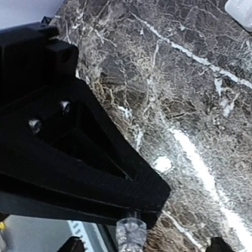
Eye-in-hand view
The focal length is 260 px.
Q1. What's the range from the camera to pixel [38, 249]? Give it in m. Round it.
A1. About 0.49m.

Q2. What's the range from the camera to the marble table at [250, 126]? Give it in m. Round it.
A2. About 0.23m.

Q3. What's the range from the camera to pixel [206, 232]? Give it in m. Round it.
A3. About 0.25m.

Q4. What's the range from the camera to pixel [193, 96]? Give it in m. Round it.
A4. About 0.28m.

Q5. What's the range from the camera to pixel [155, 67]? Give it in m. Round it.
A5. About 0.33m.

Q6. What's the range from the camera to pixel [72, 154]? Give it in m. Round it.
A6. About 0.14m.

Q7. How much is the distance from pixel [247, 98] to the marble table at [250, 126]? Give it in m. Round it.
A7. About 0.03m.

